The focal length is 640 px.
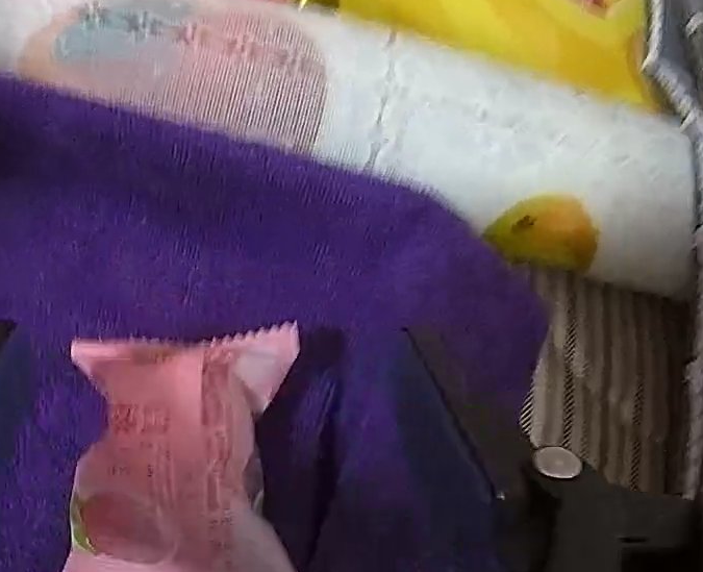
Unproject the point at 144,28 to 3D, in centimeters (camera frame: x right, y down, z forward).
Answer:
(-5.3, -6.7, 15.3)

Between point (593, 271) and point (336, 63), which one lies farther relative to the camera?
point (593, 271)

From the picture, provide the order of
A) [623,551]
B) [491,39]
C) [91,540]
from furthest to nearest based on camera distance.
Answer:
[491,39]
[91,540]
[623,551]

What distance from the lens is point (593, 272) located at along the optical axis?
198 millimetres

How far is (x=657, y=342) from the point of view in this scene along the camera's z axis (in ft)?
0.712

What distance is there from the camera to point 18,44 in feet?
0.473

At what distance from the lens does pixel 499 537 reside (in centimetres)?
7.8

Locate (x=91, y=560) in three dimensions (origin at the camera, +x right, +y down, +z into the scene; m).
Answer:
(-0.054, 0.064, 0.127)

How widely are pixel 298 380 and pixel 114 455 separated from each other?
51 millimetres

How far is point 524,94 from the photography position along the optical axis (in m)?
0.183

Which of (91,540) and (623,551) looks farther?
(91,540)

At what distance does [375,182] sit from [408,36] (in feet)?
0.168

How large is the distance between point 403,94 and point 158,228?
7.5 cm

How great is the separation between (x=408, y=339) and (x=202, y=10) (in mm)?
109

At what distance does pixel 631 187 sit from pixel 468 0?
0.081 metres

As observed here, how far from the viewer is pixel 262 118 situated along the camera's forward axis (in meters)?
0.159

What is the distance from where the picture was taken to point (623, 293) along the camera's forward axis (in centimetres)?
22.0

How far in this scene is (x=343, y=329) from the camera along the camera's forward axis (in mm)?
160

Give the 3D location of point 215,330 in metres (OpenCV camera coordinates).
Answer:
(-0.034, 0.012, 0.161)

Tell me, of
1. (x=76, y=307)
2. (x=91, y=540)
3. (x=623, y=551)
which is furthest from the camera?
(x=76, y=307)

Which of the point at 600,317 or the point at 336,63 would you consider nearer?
the point at 336,63

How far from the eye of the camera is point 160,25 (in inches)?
6.08

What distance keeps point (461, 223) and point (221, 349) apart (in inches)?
2.73
